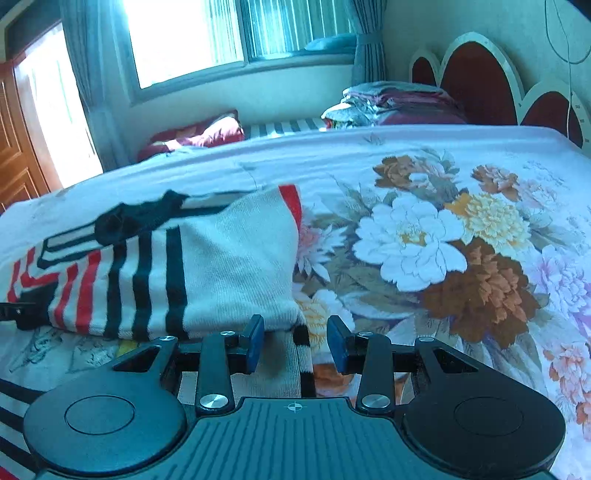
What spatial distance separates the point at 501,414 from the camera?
0.138 feet

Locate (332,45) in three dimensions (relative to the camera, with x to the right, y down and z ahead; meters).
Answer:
(0.274, -1.517, 1.562)

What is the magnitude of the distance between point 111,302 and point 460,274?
0.323 m

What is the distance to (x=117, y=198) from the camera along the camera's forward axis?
1.371ft

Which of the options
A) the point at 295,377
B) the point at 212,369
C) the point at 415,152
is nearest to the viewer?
the point at 212,369

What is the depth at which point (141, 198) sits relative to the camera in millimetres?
397

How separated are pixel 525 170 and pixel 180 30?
2.114 metres

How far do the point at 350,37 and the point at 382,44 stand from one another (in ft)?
1.032

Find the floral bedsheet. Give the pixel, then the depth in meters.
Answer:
(424, 236), 0.261 meters

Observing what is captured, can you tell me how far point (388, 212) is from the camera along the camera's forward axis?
297 millimetres

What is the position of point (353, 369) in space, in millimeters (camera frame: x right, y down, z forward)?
(21, 40, 90)

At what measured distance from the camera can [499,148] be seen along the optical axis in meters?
0.408

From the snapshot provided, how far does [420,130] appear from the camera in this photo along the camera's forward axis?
0.485m

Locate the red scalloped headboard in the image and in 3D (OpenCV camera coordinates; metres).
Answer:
[476, 81], at (0.879, -0.840, 0.914)

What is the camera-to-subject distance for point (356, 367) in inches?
3.54

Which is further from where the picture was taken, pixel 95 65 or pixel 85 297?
pixel 95 65

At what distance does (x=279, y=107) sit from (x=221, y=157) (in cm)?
144.0

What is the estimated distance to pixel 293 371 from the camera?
16.2cm

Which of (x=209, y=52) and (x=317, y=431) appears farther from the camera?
(x=209, y=52)
